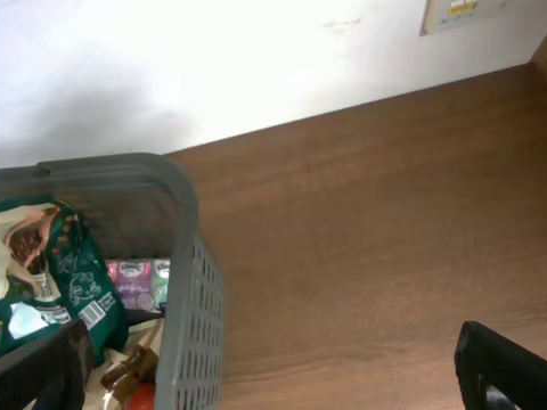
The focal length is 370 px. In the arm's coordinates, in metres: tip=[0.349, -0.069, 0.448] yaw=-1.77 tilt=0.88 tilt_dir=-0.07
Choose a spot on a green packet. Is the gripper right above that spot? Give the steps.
Green packet: pixel (18, 260)
Going straight down, the gripper lands at: (323, 370)
Gap right in the image ≈ -0.330 m
Gap up in the image ≈ 0.106 m
Image right, in the arm's axes = (cos(yaw), sin(yaw)) = (cos(-1.77), sin(-1.77)) = (-0.198, -0.980)
Image up, in the arm's axes = (-sin(yaw), cos(yaw)) = (0.980, -0.198)
Move = gap right × image right + gap up × image up = -0.330 × (-0.198, -0.980) + 0.106 × (0.980, -0.198) = (0.169, 0.302) m
Goal = tip + move = (0.349, -0.069) + (0.169, 0.302) = (0.518, 0.233) m
Length of the move = √(0.169² + 0.302²) = 0.346 m
Lined up (within 0.02 m)? 0.346 ≥ 0.02, so no
